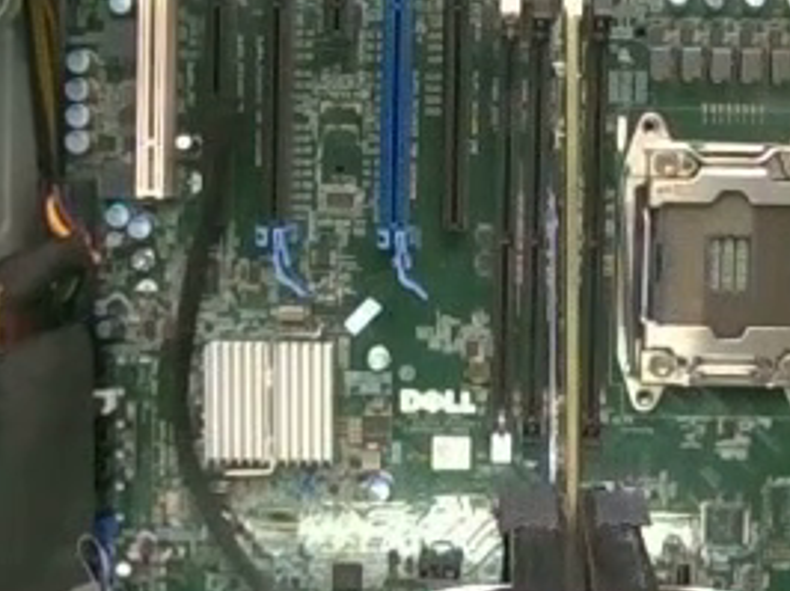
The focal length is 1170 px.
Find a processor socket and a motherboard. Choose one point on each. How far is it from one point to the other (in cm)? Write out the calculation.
Processor socket: at (726, 262), depth ≈ 40.4 cm
Motherboard: at (601, 117), depth ≈ 40.4 cm
Difference across the image ≈ 6.6 cm
Depth difference = 40.4 − 40.4 = 0.0 cm
Straight-line distance = √(difference across the image² + depth difference²) = √(6.6² + 0.0²) = 6.6 cm
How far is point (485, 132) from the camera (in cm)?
40.4
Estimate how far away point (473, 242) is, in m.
0.41
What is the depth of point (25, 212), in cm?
38.8
